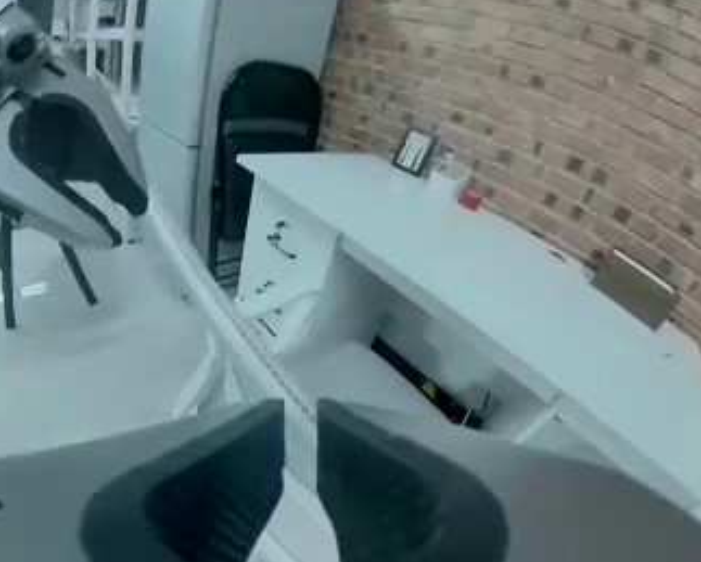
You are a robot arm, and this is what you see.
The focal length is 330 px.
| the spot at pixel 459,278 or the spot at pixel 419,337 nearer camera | The spot at pixel 459,278 |
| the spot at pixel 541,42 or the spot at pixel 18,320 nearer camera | The spot at pixel 541,42 |
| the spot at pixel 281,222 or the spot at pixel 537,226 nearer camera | The spot at pixel 281,222 |
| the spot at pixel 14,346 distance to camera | 778 mm |
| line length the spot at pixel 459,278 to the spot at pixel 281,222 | 438 mm |
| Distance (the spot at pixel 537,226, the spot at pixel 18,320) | 1804 mm |
